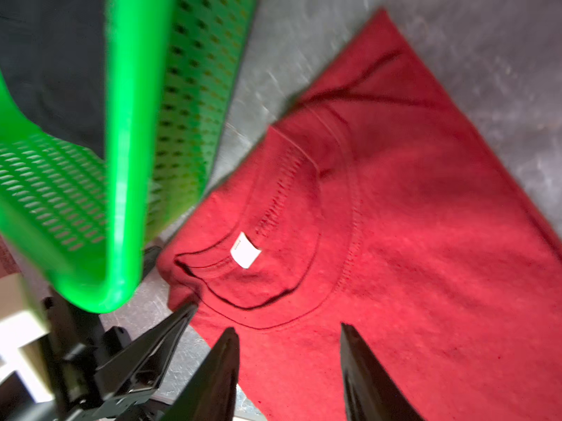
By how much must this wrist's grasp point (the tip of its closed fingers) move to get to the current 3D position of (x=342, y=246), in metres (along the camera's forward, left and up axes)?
(0.057, -0.038, 0.028)

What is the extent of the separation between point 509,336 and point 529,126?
0.102 m

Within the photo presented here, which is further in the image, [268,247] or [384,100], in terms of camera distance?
[268,247]

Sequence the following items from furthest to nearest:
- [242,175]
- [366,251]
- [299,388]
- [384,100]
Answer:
1. [299,388]
2. [242,175]
3. [366,251]
4. [384,100]

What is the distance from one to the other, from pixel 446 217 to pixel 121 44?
0.497 feet

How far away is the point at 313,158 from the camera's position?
0.148 meters

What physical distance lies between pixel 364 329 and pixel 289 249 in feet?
0.241

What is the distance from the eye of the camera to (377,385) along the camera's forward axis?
2.64 inches

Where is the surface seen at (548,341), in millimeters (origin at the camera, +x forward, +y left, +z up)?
(120, -138, -63)

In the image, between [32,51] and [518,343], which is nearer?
[518,343]

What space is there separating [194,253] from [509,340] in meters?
0.230

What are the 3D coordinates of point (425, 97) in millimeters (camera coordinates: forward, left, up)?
(118, -73, 53)

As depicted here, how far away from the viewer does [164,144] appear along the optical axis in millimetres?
121

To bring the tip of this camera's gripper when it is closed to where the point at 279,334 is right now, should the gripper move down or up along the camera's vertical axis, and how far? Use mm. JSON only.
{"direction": "down", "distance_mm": 50}

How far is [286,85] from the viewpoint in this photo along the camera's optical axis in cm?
14.9

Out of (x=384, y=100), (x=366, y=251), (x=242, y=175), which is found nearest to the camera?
(x=384, y=100)

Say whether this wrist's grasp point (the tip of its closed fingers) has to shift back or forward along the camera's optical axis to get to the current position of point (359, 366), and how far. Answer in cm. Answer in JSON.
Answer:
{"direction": "back", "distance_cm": 2.2}

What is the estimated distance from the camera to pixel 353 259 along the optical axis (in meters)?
0.152

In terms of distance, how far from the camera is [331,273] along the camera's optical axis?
16.1cm

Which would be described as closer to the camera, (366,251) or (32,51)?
(366,251)

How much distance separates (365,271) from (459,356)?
7.2 centimetres

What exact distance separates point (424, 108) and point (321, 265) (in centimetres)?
10.5

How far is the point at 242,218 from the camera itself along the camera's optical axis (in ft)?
0.601

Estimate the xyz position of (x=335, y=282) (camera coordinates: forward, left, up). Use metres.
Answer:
(0.162, -0.037, -0.046)

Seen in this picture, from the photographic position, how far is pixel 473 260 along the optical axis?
0.124 m

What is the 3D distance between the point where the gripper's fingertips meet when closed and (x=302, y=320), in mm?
98

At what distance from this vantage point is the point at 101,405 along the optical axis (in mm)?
183
